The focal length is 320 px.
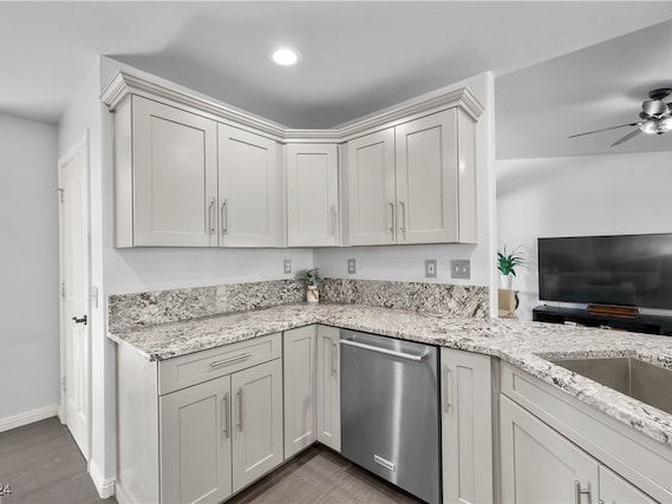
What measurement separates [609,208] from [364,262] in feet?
12.2

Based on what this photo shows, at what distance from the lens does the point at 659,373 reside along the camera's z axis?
1267 mm

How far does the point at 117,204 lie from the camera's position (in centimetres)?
173

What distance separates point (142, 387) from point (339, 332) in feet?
3.51

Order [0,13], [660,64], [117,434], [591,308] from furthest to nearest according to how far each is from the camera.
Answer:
[591,308], [660,64], [117,434], [0,13]

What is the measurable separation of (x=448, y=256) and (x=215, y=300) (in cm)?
165

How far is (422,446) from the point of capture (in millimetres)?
1637

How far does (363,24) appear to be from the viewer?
162cm

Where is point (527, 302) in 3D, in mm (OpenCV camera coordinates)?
(2729, 727, 4683)

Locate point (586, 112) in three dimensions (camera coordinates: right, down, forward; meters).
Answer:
(2.30, -1.29, 3.04)

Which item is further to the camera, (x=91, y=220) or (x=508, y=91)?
(x=508, y=91)

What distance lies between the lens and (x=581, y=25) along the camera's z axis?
5.65 ft

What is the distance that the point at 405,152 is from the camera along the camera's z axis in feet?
6.80

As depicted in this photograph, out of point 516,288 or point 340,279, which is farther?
point 516,288

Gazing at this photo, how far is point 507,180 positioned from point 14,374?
19.3 feet

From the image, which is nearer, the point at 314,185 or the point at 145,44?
the point at 145,44

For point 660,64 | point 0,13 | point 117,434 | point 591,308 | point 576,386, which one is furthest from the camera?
point 591,308

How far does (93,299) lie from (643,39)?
3578 millimetres

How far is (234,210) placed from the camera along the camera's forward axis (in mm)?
2054

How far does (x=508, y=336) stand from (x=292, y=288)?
1.70 metres

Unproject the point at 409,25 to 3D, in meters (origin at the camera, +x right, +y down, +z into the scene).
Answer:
(0.37, -1.16, 1.65)

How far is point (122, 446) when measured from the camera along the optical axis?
65.7 inches

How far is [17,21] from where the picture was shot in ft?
4.75
